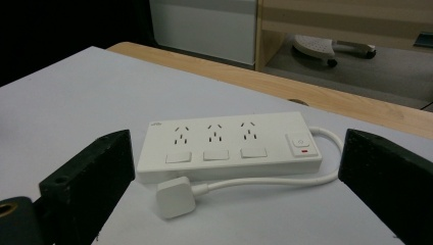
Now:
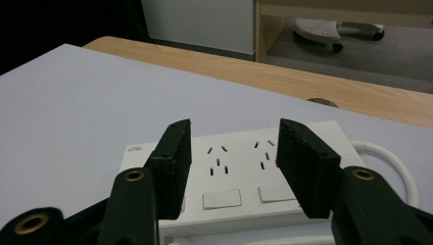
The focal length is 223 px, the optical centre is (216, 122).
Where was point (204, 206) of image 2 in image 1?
[204, 159]
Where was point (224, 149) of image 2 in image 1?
[219, 126]
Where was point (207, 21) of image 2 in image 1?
[212, 33]
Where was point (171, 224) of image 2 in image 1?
[180, 168]
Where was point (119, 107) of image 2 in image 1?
[141, 98]
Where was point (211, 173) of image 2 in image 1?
[210, 140]
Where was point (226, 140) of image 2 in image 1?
[221, 121]
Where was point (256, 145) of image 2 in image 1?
[242, 125]
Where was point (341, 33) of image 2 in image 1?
[336, 50]
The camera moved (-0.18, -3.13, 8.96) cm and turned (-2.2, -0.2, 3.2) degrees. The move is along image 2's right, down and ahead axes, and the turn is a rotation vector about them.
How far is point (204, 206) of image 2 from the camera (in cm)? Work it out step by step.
Same point in image 1: (204, 159)
Lens distortion: small
Without the rotation = (204, 159) rotated by (2.2, 0.2, -3.2) degrees = (207, 151)
Disparity in y = 151 - 206 = -55 px
Pixels from centre = 151 - 122 = 29 px
Depth = (focal length × move down - pixels from centre × move ahead) / disparity = (223 × (-3.13) - 29 × 8.96) / (-55) = (-697.99 - 259.84) / (-55) = -957.83 / (-55) = 17.4 cm
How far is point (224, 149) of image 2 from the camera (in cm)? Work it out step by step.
Same point in image 1: (219, 126)
Lens distortion: small
Without the rotation = (219, 126) rotated by (2.2, 0.2, -3.2) degrees = (220, 117)
Disparity in y = 117 - 149 = -32 px
Pixels from centre = 117 - 122 = -5 px
Depth = (focal length × move down - pixels from centre × move ahead) / disparity = (223 × (-3.13) - (-5) × 8.96) / (-32) = (-697.99 - (-44.8)) / (-32) = -653.19 / (-32) = 20.4 cm
